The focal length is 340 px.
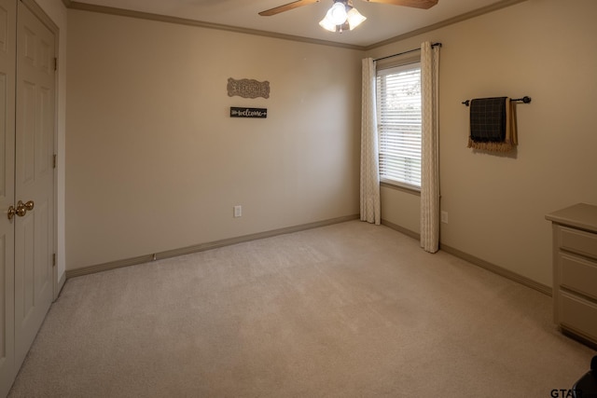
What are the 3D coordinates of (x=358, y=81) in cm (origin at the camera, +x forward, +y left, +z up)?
(485, -85, 166)

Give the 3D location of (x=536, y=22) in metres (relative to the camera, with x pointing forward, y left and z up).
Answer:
(2.82, -1.96, 1.45)

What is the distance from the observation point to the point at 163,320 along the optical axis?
2.58 meters

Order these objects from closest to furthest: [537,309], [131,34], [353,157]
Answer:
[537,309] → [131,34] → [353,157]

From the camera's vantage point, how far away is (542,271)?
2.96m

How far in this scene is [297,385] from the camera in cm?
192

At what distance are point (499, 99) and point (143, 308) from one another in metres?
3.52

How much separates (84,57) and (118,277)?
6.78 ft

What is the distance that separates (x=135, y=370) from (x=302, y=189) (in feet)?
9.81

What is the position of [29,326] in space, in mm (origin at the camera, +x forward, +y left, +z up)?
(2191, 1714, -814)

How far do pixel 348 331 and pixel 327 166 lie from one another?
273 centimetres

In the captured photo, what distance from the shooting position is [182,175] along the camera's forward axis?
3.74 meters

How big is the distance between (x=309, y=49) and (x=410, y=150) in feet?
5.96

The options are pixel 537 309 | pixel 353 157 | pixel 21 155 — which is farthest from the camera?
pixel 353 157

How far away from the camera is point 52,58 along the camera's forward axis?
8.71 ft

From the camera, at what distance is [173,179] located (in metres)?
3.70

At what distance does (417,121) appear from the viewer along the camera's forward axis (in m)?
4.17

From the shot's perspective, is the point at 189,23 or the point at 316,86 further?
the point at 316,86

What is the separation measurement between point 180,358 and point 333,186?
10.5 feet

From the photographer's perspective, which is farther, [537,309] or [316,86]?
[316,86]

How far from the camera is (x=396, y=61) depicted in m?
4.28

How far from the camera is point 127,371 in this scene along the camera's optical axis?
203 centimetres

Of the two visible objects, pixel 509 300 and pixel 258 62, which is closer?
pixel 509 300
